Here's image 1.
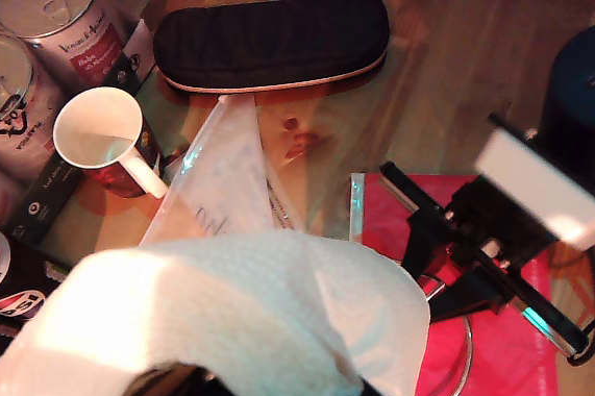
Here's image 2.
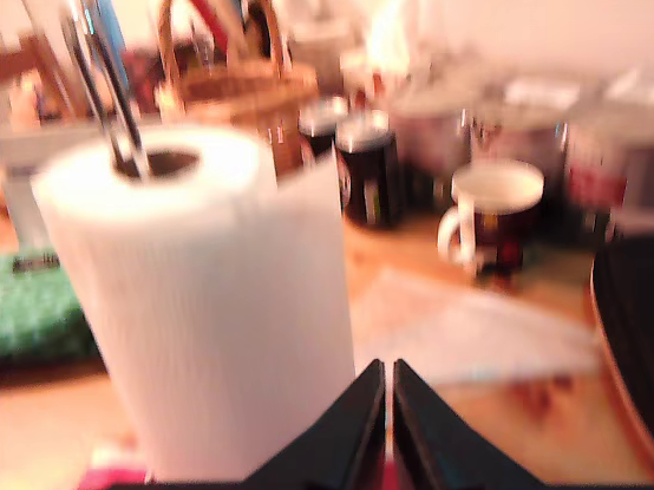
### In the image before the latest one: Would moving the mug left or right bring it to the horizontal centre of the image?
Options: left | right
right

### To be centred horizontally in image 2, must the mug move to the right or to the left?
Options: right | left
left

